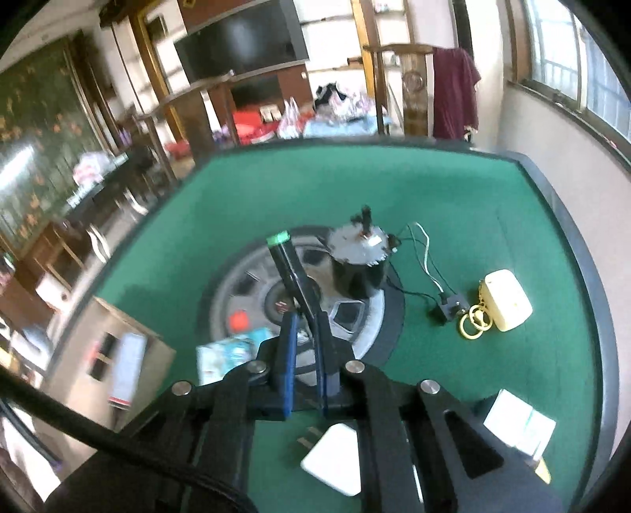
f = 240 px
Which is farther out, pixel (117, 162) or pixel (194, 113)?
pixel (117, 162)
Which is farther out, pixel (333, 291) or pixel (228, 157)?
pixel (228, 157)
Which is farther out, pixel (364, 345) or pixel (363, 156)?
pixel (363, 156)
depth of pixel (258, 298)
approximately 27.8 centimetres
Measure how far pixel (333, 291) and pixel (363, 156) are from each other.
approximately 32.3 centimetres
